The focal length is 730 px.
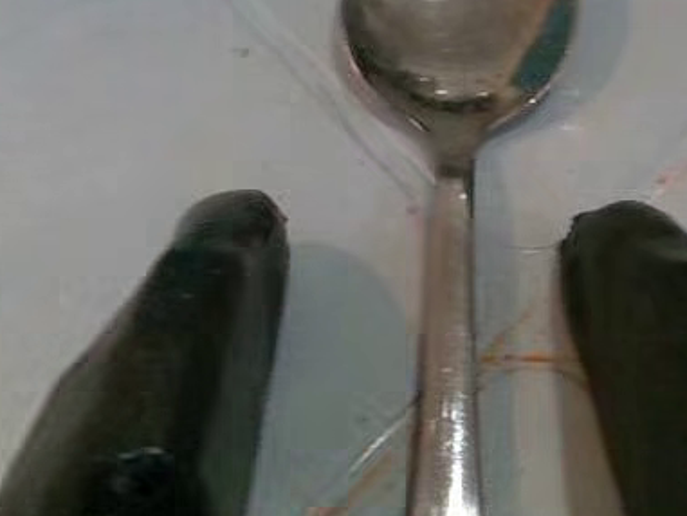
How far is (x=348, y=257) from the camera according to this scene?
0.354 feet

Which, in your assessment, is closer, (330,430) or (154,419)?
(154,419)

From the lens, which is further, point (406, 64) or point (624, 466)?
point (406, 64)

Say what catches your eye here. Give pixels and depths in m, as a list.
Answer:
- metal spoon (457, 101): 0.125 m

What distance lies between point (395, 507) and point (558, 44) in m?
0.082

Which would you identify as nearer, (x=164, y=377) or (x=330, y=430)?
(x=164, y=377)

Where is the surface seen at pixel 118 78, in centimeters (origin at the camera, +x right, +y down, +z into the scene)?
(-4.0, -3.2, 12.8)

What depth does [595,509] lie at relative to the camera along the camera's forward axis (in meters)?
0.088

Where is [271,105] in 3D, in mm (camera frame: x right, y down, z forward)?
(-12, -26, 122)

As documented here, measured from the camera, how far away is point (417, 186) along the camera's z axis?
113mm

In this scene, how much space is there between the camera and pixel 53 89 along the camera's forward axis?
127 millimetres

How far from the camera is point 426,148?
119 millimetres

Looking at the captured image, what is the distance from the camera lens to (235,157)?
0.385 ft

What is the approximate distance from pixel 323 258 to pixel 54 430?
0.165 ft

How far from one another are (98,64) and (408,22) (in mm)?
57

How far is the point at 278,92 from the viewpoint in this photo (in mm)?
123

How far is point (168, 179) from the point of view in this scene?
11.6cm

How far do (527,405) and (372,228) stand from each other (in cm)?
3.4
